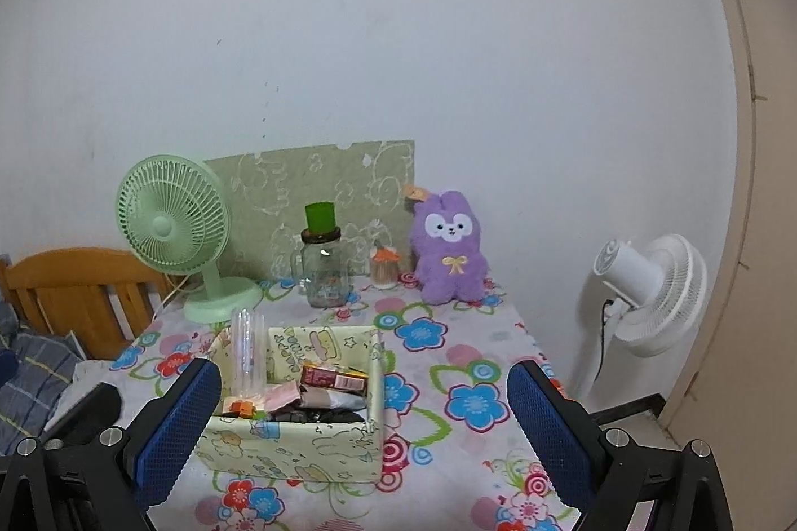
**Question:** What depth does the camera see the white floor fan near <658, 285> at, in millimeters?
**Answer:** 543 millimeters.

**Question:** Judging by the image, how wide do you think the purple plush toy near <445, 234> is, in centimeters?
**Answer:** 12.2 centimeters.

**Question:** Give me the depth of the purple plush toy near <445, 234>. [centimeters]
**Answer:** 62.5 centimeters.

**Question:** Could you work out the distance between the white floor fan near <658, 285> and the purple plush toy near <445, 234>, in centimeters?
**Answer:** 49.9 centimeters.

